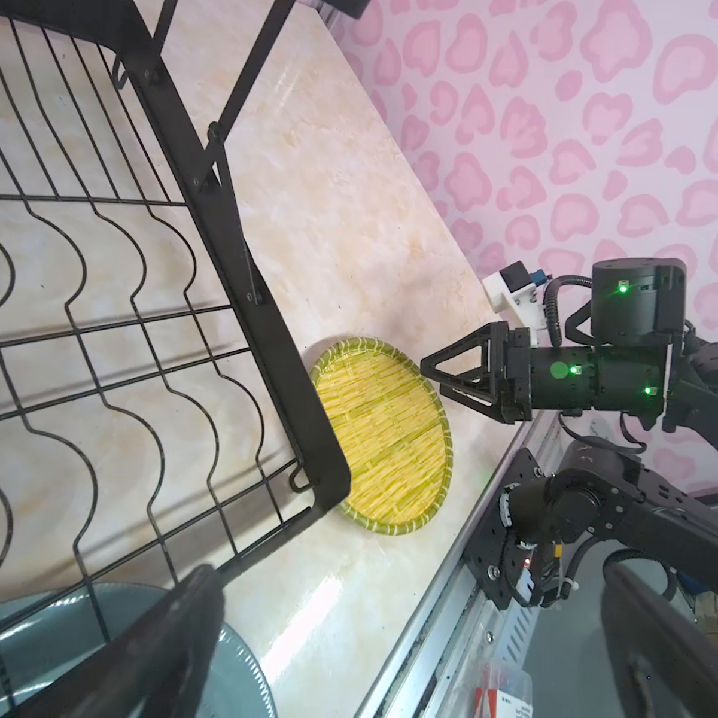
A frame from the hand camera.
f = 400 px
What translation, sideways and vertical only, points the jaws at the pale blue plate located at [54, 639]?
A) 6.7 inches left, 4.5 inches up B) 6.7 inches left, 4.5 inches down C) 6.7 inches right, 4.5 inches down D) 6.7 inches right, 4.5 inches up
B)
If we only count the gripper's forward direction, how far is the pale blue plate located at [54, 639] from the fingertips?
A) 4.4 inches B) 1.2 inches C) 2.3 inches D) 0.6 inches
C)
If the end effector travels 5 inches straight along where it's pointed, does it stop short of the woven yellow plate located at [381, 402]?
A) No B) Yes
B)
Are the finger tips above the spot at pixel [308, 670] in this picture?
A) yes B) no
A)
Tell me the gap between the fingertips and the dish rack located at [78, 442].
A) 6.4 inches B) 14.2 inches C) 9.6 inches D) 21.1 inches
C)
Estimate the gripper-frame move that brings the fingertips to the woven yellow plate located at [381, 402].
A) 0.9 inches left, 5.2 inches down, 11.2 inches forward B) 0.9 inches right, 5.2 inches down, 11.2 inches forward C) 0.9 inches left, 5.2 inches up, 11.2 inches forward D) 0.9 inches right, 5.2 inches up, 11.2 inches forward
A)
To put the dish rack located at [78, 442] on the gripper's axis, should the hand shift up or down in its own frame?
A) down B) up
A)
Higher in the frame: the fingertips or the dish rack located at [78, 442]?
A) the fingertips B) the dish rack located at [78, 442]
B)
